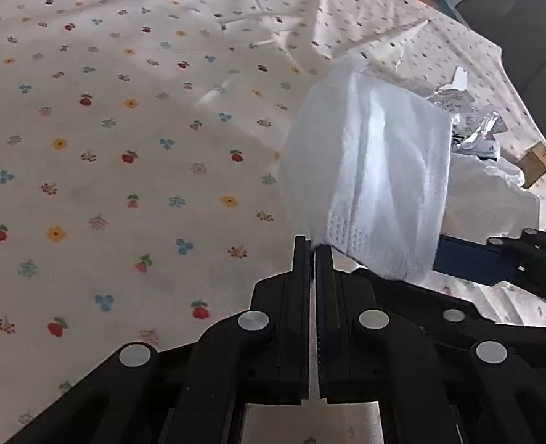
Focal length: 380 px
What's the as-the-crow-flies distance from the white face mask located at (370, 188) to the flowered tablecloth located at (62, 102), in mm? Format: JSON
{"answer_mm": 161}
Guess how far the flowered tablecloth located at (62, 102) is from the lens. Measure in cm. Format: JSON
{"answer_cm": 17.3}
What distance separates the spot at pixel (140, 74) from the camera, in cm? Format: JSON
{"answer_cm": 20.4}
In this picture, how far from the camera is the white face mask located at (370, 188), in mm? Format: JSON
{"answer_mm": 131}
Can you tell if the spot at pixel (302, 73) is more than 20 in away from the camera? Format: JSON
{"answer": false}
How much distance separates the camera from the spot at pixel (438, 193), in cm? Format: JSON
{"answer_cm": 14.6}
